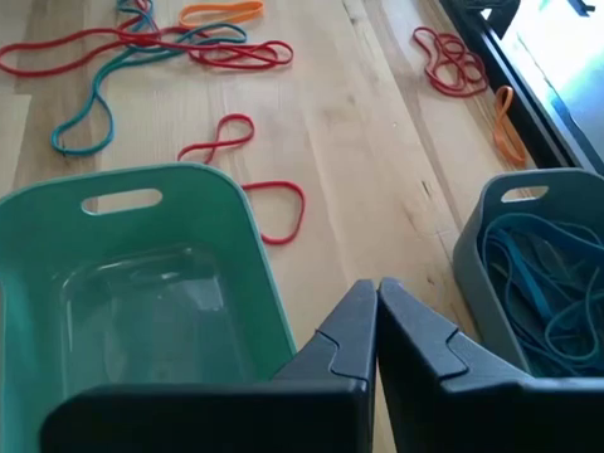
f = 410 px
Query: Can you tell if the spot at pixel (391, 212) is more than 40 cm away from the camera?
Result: no
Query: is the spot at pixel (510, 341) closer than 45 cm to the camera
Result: yes
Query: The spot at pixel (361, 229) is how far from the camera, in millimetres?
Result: 259 mm
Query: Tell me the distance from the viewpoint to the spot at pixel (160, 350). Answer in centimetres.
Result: 20.3 cm
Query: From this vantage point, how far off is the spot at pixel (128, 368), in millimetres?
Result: 198 mm
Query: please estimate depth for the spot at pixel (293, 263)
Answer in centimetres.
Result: 24.1 cm
